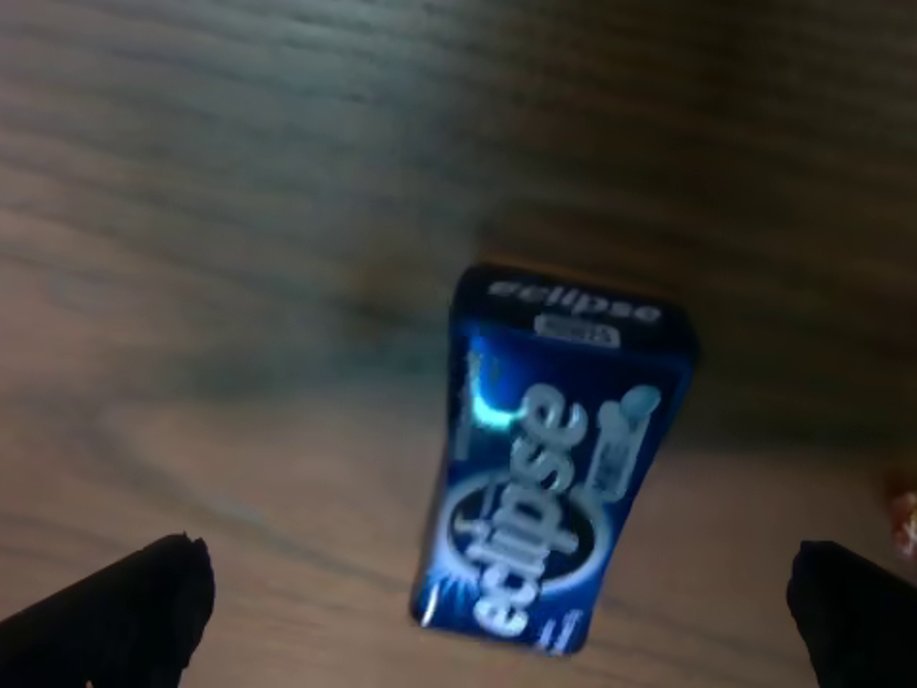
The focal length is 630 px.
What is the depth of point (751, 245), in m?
0.107
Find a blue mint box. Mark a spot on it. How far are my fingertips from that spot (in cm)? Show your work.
Where the fingertips would meet: pixel (508, 542), depth: about 9.9 cm
Blue mint box: pixel (572, 352), depth: about 9.4 cm
Forward = object depth - fingertip depth = 9.4 - 9.9 = -0.5 cm
Right of the fingertips: about 0.9 cm
Down from the fingertips: about -3.0 cm
Straight-line distance = sqrt(forward^2 + right^2 + down^2) = sqrt((-0.5)^2 + 0.9^2 + (-3.0)^2) = 3.2 cm
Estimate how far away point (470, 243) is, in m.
0.111
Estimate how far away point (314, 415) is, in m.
0.132
